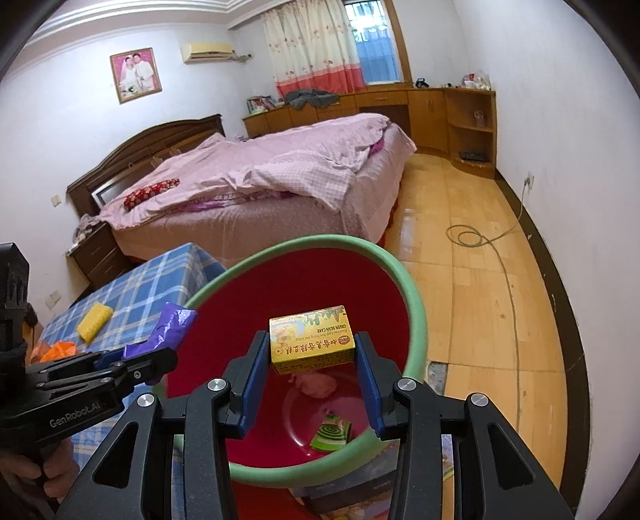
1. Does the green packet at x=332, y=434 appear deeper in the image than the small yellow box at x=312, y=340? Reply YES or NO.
YES
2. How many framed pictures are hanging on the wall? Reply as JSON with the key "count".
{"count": 1}
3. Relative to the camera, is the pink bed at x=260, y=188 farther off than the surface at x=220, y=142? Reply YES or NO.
NO
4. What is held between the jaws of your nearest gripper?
A small yellow box
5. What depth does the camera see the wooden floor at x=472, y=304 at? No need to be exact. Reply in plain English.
0.82 m from the camera.
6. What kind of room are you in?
A bedroom
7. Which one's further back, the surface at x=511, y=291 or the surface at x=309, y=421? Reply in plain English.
The farther one is the surface at x=511, y=291.
